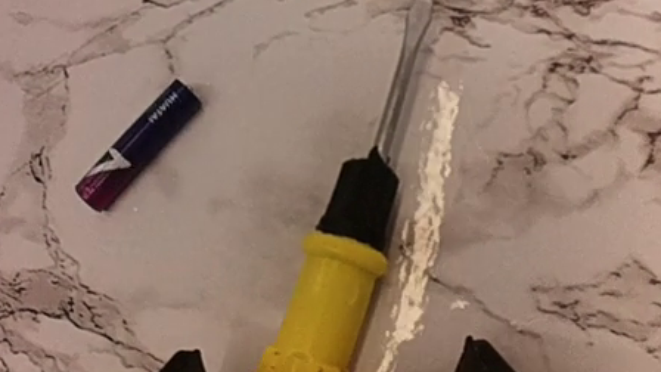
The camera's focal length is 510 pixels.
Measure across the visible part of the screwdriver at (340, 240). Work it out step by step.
Actual size ~ 1.6 cm
Edges: (313, 231), (386, 257)
Size in the image = sqrt((386 - 313)**2 + (257 - 231)**2) = 77 px
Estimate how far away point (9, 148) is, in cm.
15.3
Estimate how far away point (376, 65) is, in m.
0.14
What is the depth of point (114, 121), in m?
0.15
